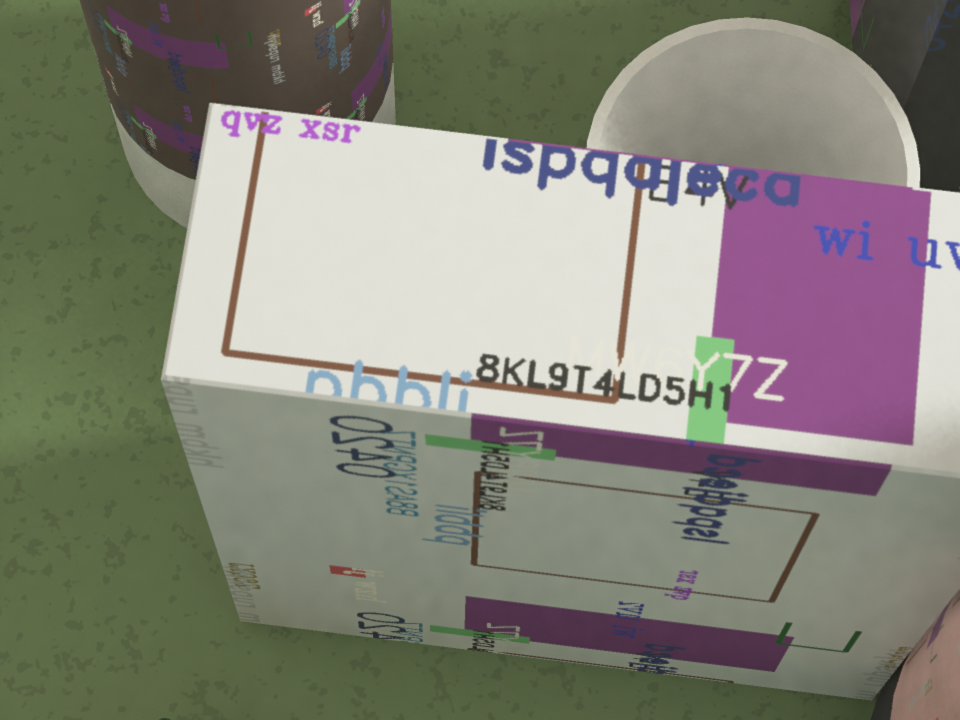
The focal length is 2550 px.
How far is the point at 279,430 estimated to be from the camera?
49.5 centimetres

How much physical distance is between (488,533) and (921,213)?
0.121m

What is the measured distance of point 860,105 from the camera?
630mm

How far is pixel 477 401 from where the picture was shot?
473mm

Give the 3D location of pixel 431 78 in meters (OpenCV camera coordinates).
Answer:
(-0.014, -0.078, 0.710)

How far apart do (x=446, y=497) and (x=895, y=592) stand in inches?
4.04

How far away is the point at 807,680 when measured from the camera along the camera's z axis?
641 millimetres

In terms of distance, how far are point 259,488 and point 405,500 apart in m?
0.031

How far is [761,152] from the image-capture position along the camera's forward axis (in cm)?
67.2

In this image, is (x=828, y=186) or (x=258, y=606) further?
(x=258, y=606)

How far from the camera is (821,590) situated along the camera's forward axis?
0.557m

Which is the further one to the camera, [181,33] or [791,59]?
[791,59]

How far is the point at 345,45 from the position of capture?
23.83 inches

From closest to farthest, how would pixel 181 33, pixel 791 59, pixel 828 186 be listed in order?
pixel 828 186 → pixel 181 33 → pixel 791 59

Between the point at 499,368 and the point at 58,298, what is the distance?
0.243m

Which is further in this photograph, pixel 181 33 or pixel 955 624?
pixel 181 33

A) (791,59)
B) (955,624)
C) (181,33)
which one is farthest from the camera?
(791,59)

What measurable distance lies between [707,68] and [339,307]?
0.191 m

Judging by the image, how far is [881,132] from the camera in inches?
24.67

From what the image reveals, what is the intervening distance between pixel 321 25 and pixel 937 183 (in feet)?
0.609

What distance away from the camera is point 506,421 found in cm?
47.2

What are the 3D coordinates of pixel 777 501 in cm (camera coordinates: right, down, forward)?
(5.8, 2.8, 49.8)

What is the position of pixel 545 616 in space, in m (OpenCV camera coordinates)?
(0.016, 0.062, 0.612)
